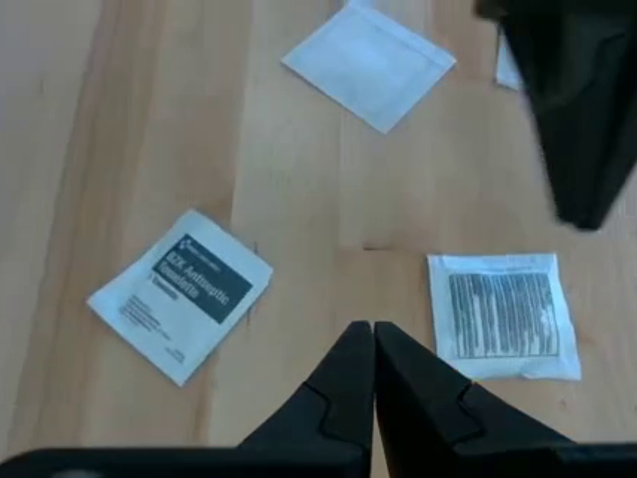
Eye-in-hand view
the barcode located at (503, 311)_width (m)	0.041
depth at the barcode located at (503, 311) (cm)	19.4
